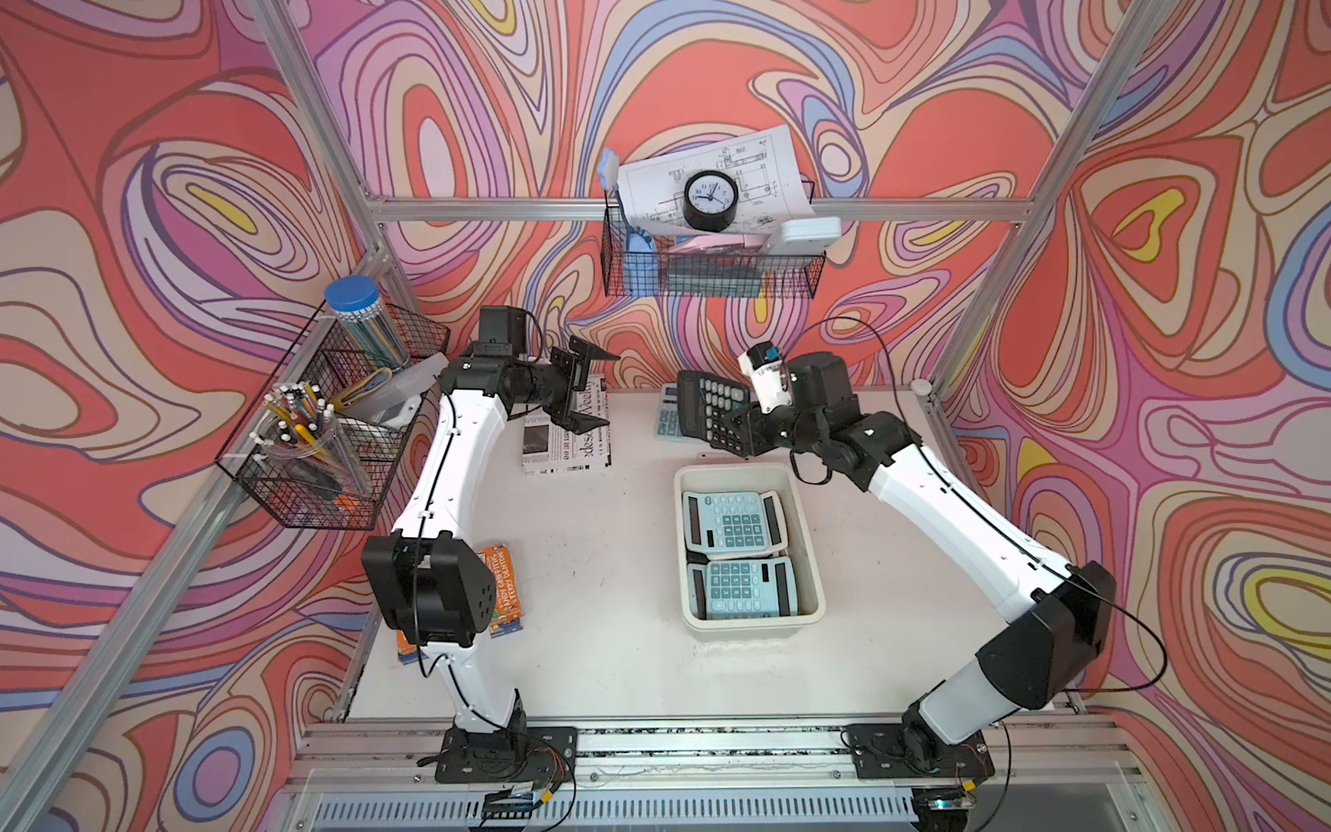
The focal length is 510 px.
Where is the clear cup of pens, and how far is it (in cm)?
(300, 431), 57.3 cm
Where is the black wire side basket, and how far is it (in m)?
(323, 445), 0.626 m
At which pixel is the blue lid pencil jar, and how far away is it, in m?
(378, 338), 0.751 m
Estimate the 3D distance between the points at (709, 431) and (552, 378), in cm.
26.9
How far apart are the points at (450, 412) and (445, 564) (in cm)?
17.3
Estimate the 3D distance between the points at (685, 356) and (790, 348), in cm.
24.9
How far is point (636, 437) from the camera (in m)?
1.137
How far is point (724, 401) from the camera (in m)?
0.773
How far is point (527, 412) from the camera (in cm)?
70.5
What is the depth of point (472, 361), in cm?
59.7
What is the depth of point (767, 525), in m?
0.907
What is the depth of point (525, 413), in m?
0.705
